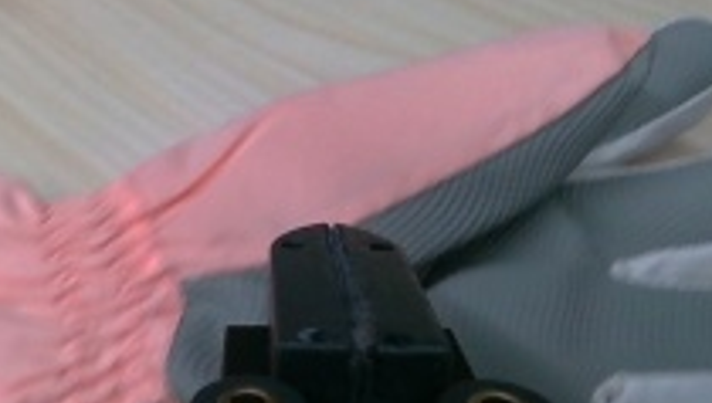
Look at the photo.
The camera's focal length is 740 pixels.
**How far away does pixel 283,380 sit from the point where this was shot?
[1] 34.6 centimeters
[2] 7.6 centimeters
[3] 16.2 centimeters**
[2] 7.6 centimeters

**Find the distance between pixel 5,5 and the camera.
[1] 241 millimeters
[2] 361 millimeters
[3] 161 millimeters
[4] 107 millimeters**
[1] 241 millimeters

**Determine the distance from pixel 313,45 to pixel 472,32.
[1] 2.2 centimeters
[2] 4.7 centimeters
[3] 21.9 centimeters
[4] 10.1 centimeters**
[2] 4.7 centimeters

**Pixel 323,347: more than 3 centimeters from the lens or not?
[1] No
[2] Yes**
[2] Yes

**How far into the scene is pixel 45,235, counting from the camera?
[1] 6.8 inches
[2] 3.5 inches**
[1] 6.8 inches

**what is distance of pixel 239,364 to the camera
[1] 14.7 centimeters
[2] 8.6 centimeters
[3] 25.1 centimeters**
[2] 8.6 centimeters

